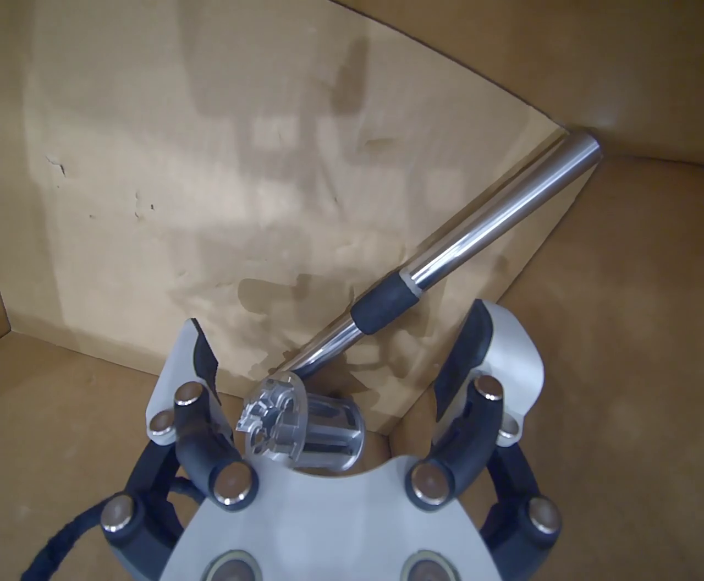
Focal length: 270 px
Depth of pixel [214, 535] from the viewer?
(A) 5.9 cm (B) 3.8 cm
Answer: A
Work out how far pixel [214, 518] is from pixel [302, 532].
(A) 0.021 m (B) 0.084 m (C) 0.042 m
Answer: A
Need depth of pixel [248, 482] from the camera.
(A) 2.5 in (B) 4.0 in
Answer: A
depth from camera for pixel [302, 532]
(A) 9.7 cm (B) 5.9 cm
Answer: B
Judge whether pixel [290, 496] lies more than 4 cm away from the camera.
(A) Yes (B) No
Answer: A
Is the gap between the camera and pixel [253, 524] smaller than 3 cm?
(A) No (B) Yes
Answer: A
